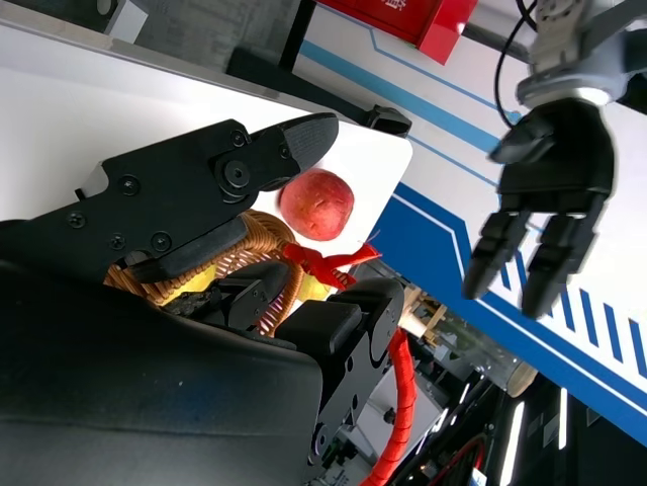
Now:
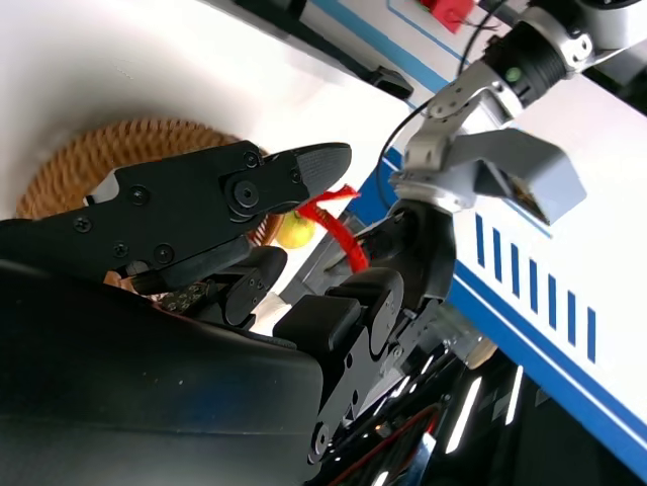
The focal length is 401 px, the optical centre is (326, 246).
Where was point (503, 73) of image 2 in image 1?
moved
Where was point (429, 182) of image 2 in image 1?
moved
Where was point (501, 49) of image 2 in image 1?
moved
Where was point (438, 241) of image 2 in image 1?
moved
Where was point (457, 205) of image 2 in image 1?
moved
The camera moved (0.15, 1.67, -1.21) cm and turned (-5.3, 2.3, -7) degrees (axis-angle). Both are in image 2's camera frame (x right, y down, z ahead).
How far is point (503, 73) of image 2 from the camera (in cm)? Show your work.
Same point in image 1: it moved, so can't triangulate
Estimated depth ≈ 32.7 cm
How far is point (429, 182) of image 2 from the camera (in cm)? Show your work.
Same point in image 1: it moved, so can't triangulate
Estimated depth ≈ 32.7 cm
